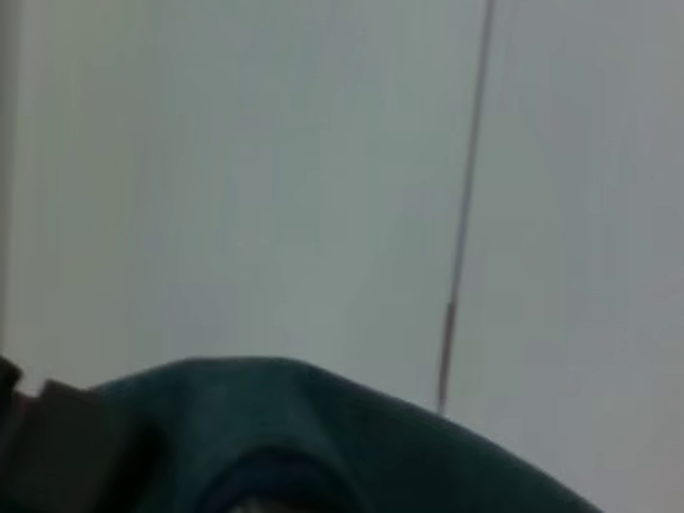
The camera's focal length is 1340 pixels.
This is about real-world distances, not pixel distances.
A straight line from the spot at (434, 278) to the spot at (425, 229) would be 2.0 cm long.
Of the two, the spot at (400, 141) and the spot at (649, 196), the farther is the spot at (400, 141).
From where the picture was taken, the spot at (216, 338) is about 72.9 cm away.
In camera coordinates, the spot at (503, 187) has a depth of 49.5 cm.
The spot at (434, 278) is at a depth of 53.6 cm.
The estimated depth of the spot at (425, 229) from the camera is 54.0 cm.
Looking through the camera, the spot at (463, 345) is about 52.3 cm away.
